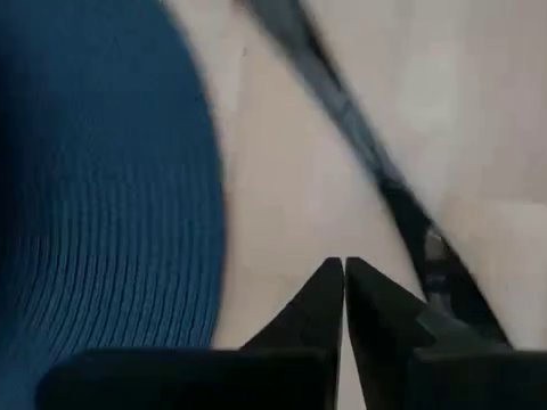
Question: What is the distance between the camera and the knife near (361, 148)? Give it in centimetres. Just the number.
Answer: 14.8

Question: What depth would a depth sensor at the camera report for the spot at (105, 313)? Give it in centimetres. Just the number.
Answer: 17.1

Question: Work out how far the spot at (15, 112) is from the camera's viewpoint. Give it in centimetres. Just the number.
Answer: 18.1

